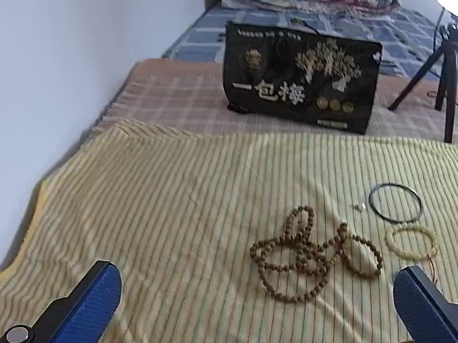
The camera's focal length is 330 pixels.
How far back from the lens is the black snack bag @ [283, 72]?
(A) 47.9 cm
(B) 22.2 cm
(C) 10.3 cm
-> A
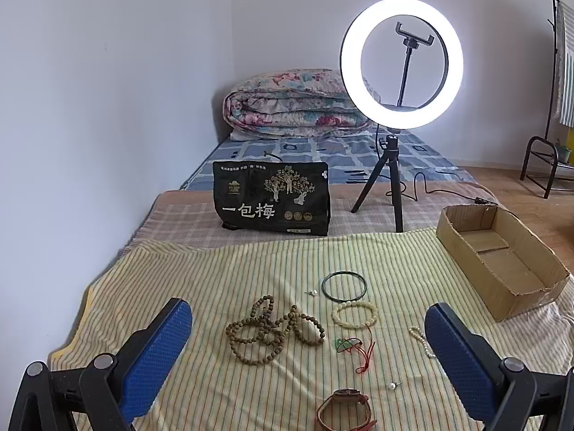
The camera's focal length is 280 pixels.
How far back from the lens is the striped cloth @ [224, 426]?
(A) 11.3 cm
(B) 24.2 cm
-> B
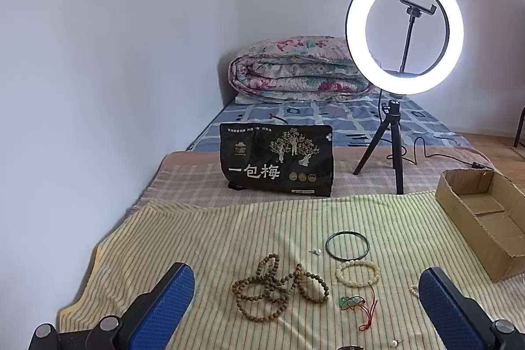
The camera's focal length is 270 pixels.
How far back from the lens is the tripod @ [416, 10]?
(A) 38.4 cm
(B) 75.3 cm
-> A
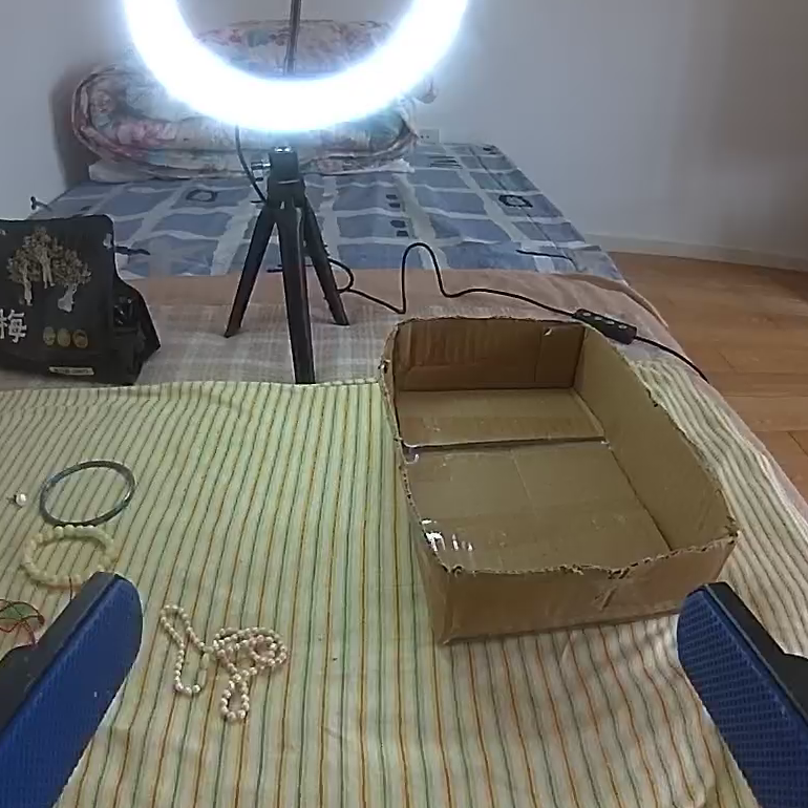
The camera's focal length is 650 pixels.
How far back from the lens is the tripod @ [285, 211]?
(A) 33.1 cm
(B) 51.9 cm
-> B
